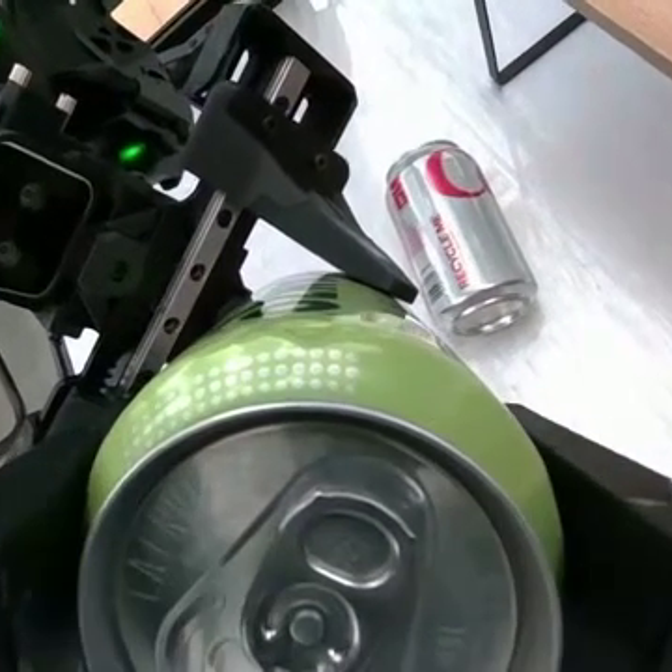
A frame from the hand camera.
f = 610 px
The vertical direction in the picture that takes the silver Diet Coke can near [469, 264] to the green can near [327, 538] is down.
Carrying the green can near [327, 538] to the silver Diet Coke can near [469, 264] means a horizontal move to the right in the frame.
the depth move for the green can near [327, 538] to reach the silver Diet Coke can near [469, 264], relative to the camera, is farther
